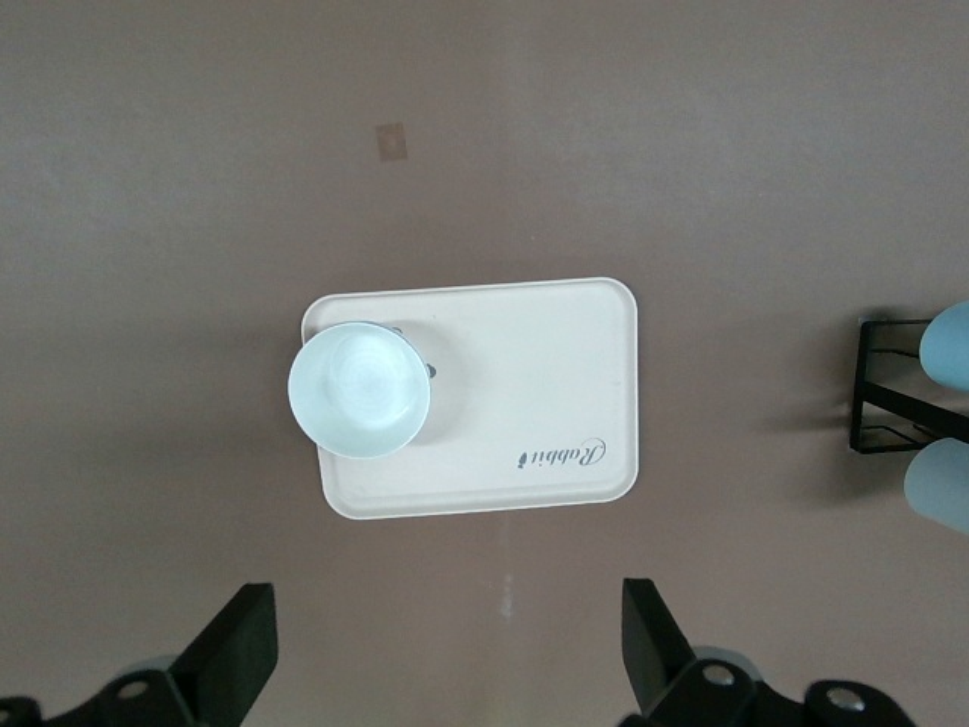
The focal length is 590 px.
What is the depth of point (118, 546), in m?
0.579
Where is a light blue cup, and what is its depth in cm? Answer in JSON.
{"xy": [358, 374], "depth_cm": 53.0}
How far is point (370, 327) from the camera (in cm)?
49.5
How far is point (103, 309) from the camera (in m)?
0.528
